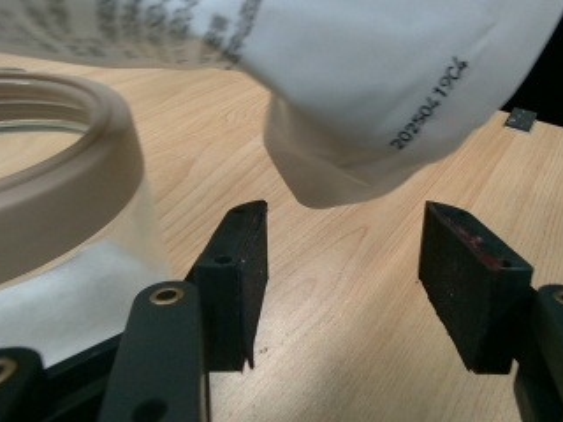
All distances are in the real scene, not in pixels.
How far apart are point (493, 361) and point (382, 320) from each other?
0.290 feet

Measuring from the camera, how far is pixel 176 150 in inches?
10.68

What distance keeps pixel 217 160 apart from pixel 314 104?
0.196 metres

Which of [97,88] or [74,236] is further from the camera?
[97,88]

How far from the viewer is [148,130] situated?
0.965 ft

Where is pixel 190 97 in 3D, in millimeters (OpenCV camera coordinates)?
(-80, -101, 347)

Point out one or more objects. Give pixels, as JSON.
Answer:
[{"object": "jar", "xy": [25, 167]}]

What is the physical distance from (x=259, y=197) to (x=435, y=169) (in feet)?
0.407

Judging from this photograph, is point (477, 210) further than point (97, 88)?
Yes

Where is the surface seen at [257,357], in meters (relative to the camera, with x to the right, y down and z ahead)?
(-0.009, 0.056, 0.147)

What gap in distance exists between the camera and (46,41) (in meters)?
0.068

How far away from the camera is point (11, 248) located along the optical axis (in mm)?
73

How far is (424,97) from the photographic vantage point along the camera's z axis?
0.236 feet

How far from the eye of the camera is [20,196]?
0.072m

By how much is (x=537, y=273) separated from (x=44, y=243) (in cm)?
20.4

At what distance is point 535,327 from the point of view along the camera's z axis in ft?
0.207

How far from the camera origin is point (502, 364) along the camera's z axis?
7.3 centimetres

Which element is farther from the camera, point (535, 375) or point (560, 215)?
point (560, 215)
